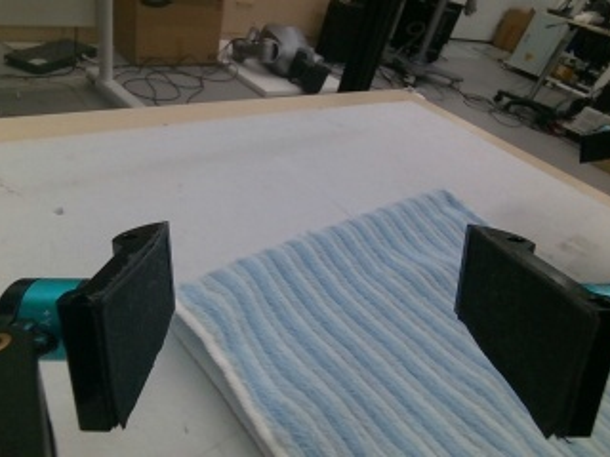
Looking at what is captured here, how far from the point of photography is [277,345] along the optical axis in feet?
0.692

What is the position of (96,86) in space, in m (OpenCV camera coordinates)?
(-0.931, -0.634, 1.763)

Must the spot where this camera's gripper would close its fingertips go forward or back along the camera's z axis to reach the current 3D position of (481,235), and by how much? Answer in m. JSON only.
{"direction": "back", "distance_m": 0.018}

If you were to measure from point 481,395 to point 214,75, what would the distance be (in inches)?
92.83

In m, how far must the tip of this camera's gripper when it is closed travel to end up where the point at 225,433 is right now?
0.102

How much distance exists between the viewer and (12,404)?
46 millimetres

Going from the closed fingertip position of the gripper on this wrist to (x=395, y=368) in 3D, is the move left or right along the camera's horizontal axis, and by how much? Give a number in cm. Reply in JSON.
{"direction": "right", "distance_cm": 4.5}

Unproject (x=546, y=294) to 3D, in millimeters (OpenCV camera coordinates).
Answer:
(41, 11, 74)

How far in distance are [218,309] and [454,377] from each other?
0.432 feet

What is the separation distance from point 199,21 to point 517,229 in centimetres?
218.1

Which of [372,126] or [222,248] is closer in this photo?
[222,248]

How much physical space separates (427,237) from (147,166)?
0.228 metres

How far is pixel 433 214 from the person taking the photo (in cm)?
37.3

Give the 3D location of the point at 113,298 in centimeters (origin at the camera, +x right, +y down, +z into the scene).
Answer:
(-3.2, 1.1, 6.5)

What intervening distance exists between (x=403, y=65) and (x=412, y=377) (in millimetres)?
3531

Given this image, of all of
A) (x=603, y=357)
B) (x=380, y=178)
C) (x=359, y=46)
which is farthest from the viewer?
(x=359, y=46)

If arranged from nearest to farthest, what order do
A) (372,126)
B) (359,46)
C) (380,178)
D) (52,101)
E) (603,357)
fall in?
1. (603,357)
2. (380,178)
3. (372,126)
4. (359,46)
5. (52,101)

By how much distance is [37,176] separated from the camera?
260mm

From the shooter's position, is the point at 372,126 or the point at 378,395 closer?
the point at 378,395

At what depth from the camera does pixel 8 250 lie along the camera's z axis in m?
0.207

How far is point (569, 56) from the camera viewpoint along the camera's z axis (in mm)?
3608

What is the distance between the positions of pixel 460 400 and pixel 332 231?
13.5cm

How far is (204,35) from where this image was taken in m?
2.192

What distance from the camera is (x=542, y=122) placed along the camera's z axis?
10.524ft

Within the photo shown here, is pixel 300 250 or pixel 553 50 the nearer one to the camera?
pixel 300 250

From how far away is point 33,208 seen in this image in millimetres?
236

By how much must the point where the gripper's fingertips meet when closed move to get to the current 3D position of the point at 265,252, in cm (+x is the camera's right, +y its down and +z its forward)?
(-2.7, 0.9, 14.9)
